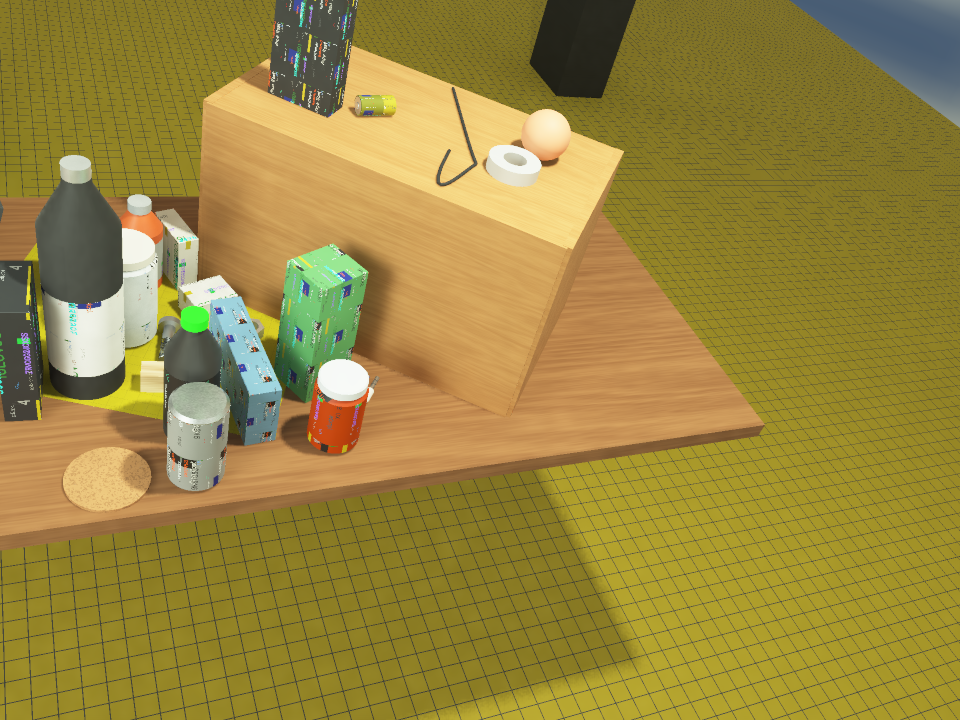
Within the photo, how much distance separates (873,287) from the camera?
11.579ft

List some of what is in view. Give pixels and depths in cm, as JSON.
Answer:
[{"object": "block", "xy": [152, 376], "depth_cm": 114.1}, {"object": "can", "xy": [197, 435], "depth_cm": 99.6}]

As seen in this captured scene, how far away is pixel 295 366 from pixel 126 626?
0.933 metres

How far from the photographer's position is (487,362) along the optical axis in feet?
4.041

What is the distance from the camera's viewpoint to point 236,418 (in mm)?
1146

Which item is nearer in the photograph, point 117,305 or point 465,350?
point 117,305

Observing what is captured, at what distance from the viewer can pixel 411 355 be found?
1.270 metres

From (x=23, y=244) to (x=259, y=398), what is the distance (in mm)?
498

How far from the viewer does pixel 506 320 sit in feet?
3.873

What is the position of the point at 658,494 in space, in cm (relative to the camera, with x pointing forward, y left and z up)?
(243.0, -47.6, -35.9)

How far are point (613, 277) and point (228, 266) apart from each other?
2.202 feet

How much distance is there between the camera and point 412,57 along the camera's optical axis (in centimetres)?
407.1

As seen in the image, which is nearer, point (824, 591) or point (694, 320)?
point (824, 591)

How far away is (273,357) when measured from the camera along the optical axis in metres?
1.258

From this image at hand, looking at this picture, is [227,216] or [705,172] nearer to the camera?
[227,216]

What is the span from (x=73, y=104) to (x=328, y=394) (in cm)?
256.2

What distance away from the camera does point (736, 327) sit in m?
3.102

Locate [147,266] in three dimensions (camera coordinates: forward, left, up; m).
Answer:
(1.140, 0.416, 0.117)
